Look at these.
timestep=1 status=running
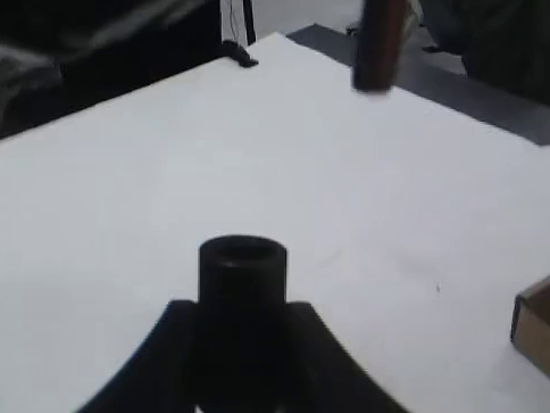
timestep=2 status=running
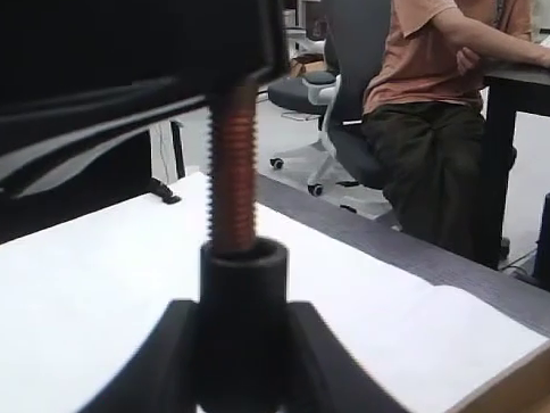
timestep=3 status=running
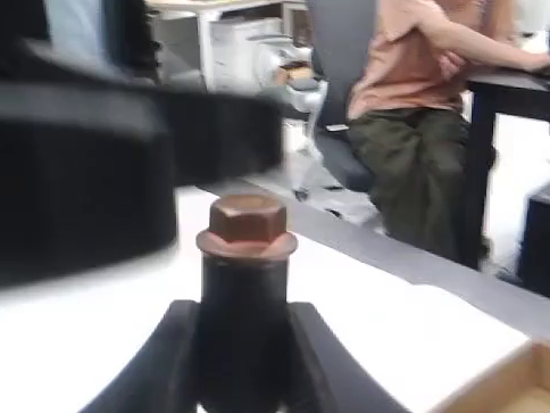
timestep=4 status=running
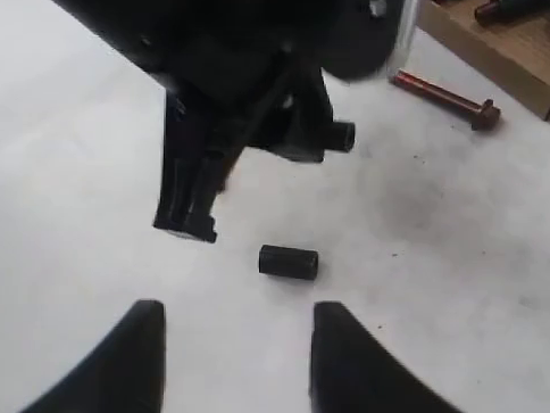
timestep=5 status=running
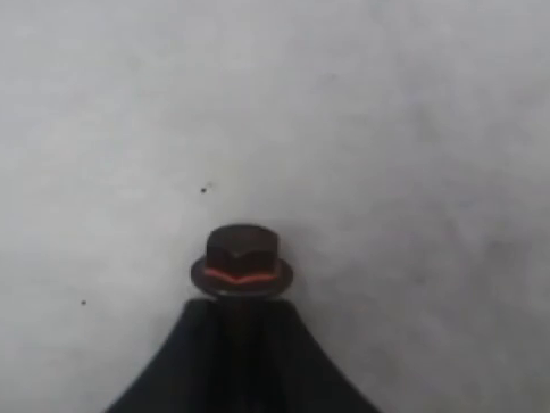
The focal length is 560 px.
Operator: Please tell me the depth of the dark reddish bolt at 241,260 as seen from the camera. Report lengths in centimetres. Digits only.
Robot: 10.8
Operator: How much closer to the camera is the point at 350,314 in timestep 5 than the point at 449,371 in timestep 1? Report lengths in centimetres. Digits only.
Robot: 22.6
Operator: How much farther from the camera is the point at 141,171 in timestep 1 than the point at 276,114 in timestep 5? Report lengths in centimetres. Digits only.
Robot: 44.3
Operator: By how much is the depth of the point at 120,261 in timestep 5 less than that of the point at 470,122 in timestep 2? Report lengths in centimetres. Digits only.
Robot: 139.1
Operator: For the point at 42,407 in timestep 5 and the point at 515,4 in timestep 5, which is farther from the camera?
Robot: point at 42,407 in timestep 5
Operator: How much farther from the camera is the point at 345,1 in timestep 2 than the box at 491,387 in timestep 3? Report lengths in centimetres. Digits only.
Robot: 133.1
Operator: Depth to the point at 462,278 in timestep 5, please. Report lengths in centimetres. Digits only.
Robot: 12.0
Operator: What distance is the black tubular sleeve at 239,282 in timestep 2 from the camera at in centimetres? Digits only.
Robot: 10.7
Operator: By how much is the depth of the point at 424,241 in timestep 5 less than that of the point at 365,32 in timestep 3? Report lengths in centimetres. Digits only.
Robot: 166.6
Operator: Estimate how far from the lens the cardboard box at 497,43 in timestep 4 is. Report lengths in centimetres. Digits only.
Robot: 36.8
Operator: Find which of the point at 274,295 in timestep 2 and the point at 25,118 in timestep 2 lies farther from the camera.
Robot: point at 274,295 in timestep 2
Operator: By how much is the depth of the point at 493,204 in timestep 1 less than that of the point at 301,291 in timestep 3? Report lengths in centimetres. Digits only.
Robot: 10.6
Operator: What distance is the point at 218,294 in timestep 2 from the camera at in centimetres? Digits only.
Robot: 10.9
